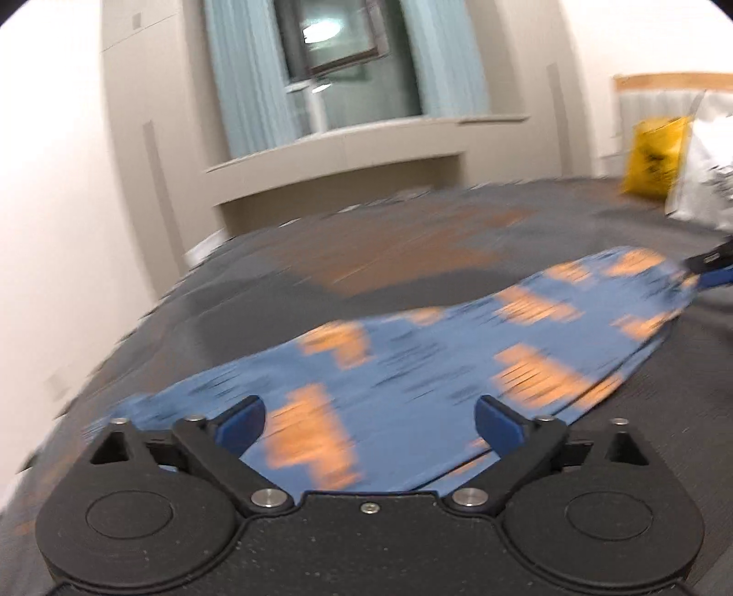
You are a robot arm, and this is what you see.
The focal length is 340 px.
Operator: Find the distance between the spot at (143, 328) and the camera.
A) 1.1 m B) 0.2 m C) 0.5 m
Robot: C) 0.5 m
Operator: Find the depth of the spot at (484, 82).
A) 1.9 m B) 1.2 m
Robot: A) 1.9 m
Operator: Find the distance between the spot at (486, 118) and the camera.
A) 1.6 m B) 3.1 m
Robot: A) 1.6 m
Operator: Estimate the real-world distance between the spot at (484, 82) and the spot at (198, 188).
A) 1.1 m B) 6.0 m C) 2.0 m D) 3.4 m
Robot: C) 2.0 m
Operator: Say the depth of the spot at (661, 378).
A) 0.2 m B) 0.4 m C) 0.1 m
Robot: A) 0.2 m
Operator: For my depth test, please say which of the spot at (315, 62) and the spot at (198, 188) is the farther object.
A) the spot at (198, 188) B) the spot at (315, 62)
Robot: B) the spot at (315, 62)
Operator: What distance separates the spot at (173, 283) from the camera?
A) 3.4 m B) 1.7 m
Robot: B) 1.7 m
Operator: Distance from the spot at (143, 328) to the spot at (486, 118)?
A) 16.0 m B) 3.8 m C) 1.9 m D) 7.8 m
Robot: C) 1.9 m
